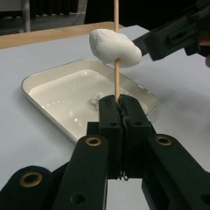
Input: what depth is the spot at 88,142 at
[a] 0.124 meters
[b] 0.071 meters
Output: [b] 0.071 meters
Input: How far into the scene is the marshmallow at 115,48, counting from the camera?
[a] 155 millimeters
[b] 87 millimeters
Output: [b] 87 millimeters
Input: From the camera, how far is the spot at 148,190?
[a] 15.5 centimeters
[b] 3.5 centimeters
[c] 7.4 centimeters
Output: [c] 7.4 centimeters
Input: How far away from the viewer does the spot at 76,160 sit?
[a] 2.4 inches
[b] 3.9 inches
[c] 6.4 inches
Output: [a] 2.4 inches
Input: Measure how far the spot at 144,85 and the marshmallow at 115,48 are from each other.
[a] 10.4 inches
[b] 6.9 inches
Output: [a] 10.4 inches
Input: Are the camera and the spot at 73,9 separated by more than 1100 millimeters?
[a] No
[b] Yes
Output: [b] Yes
